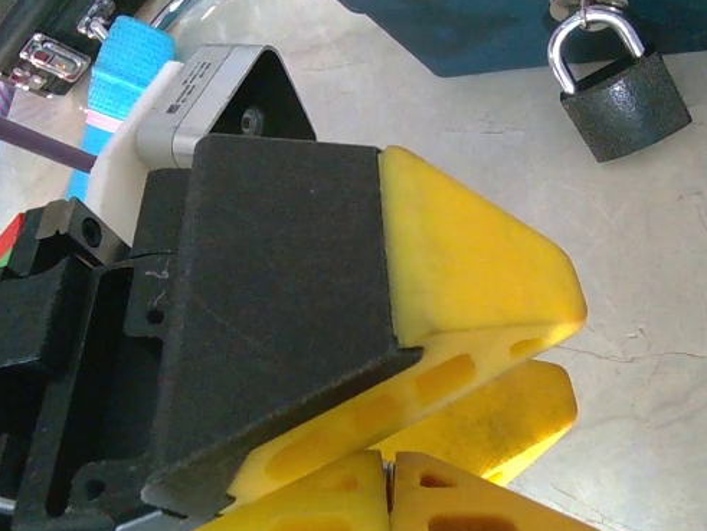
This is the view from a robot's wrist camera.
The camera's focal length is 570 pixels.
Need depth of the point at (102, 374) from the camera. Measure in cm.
9.1 cm

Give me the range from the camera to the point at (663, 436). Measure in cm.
17.3 cm

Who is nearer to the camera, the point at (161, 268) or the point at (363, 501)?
The point at (363, 501)

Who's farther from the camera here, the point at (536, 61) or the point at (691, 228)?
The point at (536, 61)

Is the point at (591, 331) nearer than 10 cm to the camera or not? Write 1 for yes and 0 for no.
0

